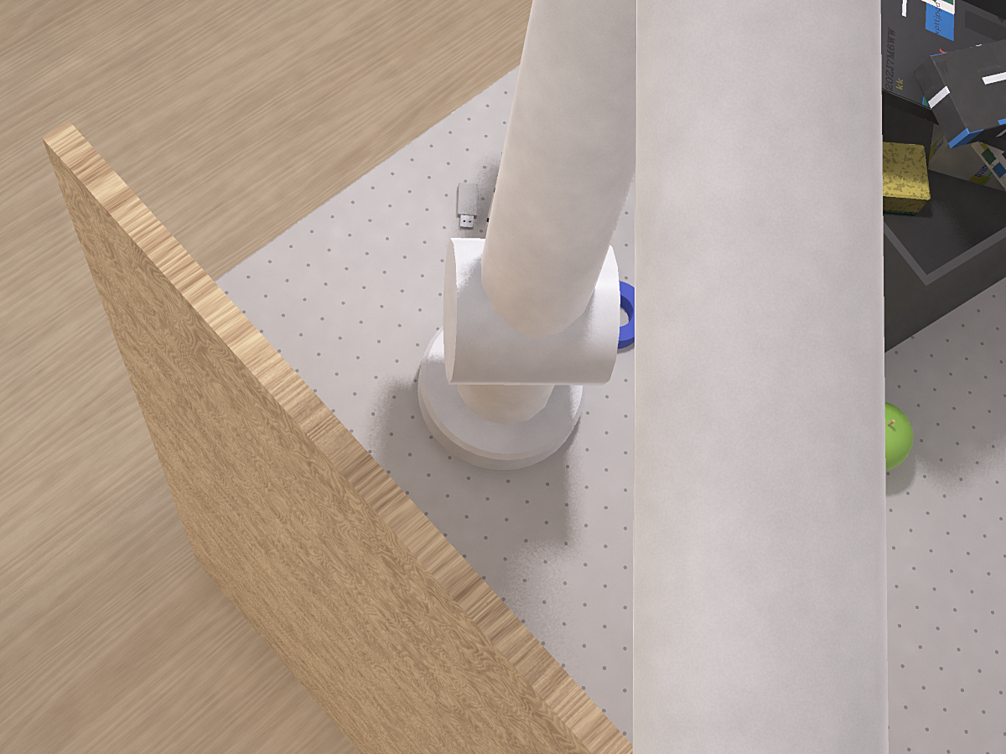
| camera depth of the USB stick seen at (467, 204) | 1.18 m |
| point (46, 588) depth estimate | 1.77 m |
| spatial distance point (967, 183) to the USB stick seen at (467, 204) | 0.49 m |
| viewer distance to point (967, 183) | 1.27 m |
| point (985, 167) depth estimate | 1.24 m |
